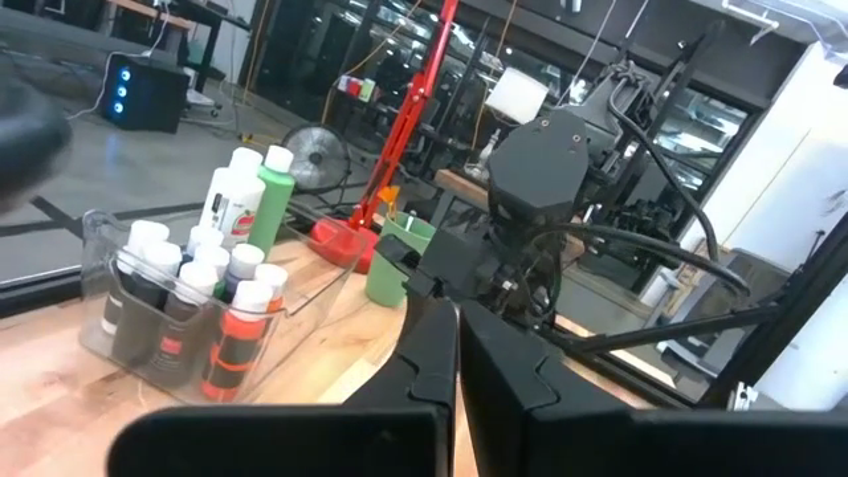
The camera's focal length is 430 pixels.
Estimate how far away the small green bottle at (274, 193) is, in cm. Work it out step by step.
Real size ≈ 12.5 cm
Opposite edges: (265, 253), (282, 147)
Size in the image = √((282 − 265)² + (253 − 147)²) = 107 px
Distance from the camera = focal length × real size ÷ size in the image = 430 × 12.5 ÷ 107 = 50.2 cm
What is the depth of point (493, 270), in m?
0.30
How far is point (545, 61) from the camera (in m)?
4.04
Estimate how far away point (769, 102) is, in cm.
362.4
